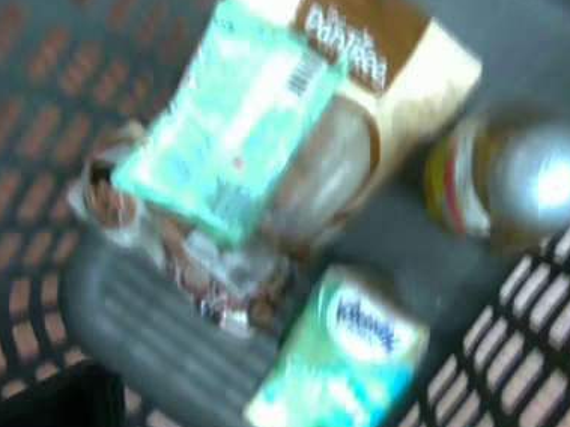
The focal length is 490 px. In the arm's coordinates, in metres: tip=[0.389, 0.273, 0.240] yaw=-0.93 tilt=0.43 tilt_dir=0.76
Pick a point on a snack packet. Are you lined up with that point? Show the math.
Snack packet: at (203, 169)
Going straight down, the gripper lands at: (359, 289)
Gap right in the picture ≈ -0.081 m
Gap up in the picture ≈ 0.053 m
Picture right, in the arm's axes = (cos(yaw), sin(yaw)) = (cos(-0.93), sin(-0.93)) = (0.598, -0.802)
Picture up, in the arm's axes = (-sin(yaw), cos(yaw)) = (0.802, 0.598)
Move = gap right × picture right + gap up × picture up = -0.081 × (0.598, -0.802) + 0.053 × (0.802, 0.598) = (-0.006, 0.097) m
Target = tip + move = (0.389, 0.273) + (-0.006, 0.097) = (0.383, 0.370) m
Distance to move = √((-0.006)² + 0.097²) = 0.097 m
Lined up (within 0.02 m)? 0.097 ≥ 0.02, so no
